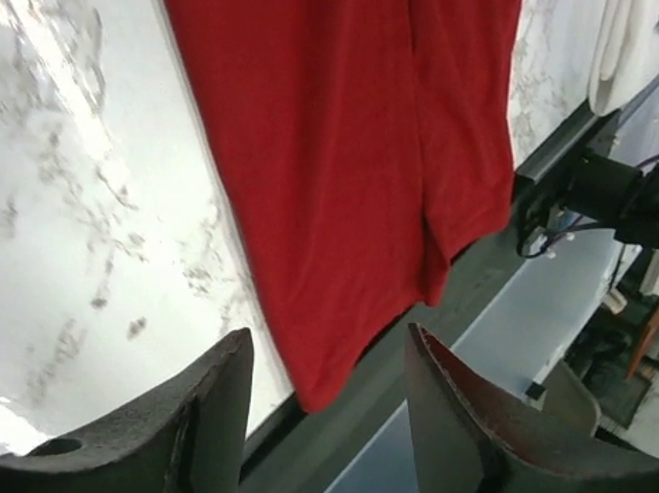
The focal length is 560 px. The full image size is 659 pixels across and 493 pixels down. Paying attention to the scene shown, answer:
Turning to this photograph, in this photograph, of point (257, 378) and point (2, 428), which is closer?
point (2, 428)

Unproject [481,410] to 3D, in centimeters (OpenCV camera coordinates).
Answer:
(2.4, 2.6, 8.9)

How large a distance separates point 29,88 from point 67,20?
2.4 cm

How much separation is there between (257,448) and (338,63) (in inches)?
9.82

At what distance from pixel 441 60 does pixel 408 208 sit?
9.3 centimetres

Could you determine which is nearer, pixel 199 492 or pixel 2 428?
pixel 199 492

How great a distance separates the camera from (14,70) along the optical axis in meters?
0.165

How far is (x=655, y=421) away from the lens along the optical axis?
3708 millimetres

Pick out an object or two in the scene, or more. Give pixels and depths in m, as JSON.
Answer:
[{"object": "cream-white t-shirt", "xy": [617, 12], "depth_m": 0.476}]

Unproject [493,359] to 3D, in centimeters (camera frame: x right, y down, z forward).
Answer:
(20.3, 13.9, 67.9)

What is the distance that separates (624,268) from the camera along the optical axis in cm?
111.8

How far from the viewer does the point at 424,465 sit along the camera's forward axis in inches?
4.50

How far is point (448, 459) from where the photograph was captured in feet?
0.302

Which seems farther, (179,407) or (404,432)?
(404,432)

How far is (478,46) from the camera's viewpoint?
340 mm

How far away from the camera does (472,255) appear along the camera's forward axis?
489 millimetres

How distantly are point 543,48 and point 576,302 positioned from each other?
1.943 feet

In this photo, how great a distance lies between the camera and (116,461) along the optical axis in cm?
6.0
